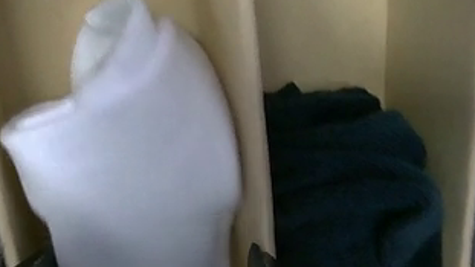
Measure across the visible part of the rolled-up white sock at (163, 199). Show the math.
Actual size ≈ 4.4 cm
Edges: (49, 228), (239, 180)
Apparent size = √((239 - 49)² + (228 - 180)²) = 196 px
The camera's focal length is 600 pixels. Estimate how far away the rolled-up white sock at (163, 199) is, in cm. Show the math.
Distance from the camera = focal length · actual size / apparent size = 600 · 4.4 / 196 = 13.5 cm
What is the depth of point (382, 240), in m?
0.145
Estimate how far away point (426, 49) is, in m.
0.158
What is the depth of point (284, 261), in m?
0.157
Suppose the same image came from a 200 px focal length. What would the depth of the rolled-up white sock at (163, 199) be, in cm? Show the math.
Distance from the camera = focal length · actual size / apparent size = 200 · 4.4 / 196 = 4.5 cm
